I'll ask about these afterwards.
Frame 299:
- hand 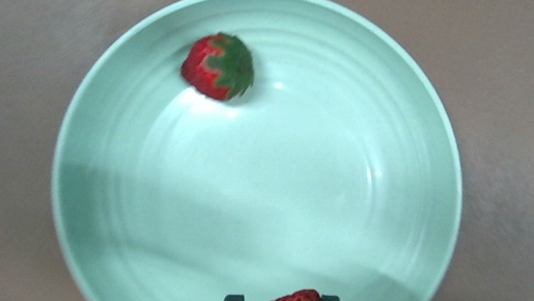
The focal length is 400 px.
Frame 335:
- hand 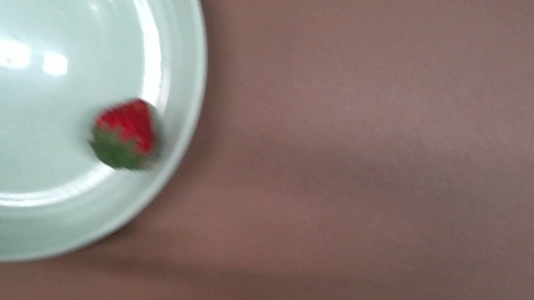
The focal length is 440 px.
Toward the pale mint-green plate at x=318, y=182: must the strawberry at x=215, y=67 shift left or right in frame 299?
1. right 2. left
1
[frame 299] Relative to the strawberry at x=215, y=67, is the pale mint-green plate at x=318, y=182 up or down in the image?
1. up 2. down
2
